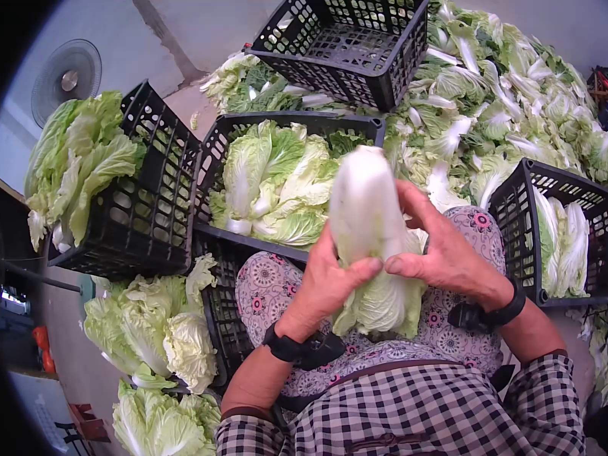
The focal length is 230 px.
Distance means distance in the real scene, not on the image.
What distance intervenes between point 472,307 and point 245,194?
1.793 feet

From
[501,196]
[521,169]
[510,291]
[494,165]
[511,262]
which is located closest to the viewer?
[510,291]

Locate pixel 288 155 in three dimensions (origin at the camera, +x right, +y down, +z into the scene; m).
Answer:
(-0.041, -0.177, 0.561)

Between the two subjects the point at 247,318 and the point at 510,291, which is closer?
the point at 510,291

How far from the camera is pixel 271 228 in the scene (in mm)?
533

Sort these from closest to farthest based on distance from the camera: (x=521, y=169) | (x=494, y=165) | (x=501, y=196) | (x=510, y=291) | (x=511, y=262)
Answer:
(x=510, y=291)
(x=521, y=169)
(x=511, y=262)
(x=501, y=196)
(x=494, y=165)

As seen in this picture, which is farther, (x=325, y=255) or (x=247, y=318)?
(x=247, y=318)

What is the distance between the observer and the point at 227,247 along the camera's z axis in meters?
0.64

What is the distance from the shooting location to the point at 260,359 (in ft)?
0.83

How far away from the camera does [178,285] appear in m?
0.45

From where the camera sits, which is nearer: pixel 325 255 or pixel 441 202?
pixel 325 255

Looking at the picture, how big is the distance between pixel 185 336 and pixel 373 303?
0.32 metres

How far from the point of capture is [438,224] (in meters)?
0.20

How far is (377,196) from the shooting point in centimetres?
20.0

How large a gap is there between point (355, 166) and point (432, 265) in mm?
117

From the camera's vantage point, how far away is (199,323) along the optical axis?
0.41m

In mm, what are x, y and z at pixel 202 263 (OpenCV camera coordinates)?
(-226, 76, 476)

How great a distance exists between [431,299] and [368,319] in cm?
12.5

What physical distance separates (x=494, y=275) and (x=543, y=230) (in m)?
0.35

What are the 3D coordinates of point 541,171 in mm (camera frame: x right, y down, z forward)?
(543, -142, 317)

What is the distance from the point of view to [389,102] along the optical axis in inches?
22.01

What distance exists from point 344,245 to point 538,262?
0.41 m

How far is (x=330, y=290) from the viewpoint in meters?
0.23
